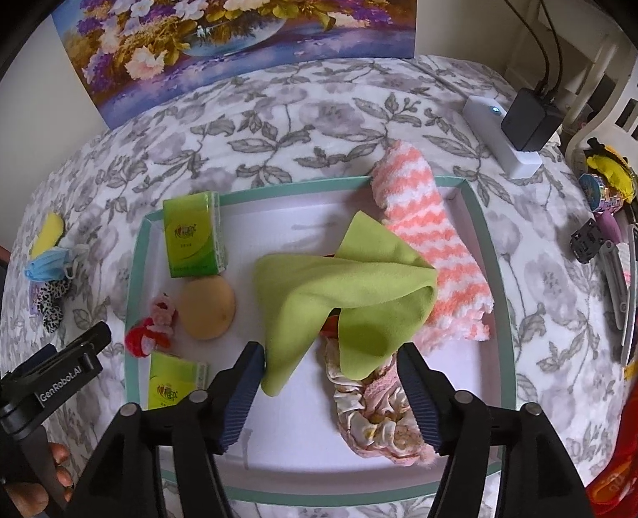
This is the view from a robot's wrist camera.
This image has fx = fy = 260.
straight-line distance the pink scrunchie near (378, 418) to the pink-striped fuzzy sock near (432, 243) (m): 0.117
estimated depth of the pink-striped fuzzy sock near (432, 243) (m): 0.161
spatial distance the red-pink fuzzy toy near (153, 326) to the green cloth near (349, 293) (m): 0.154
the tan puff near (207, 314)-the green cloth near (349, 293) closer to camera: green cloth
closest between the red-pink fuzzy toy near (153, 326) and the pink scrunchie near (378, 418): pink scrunchie
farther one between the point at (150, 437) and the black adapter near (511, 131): black adapter near (511, 131)
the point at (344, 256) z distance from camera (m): 0.166
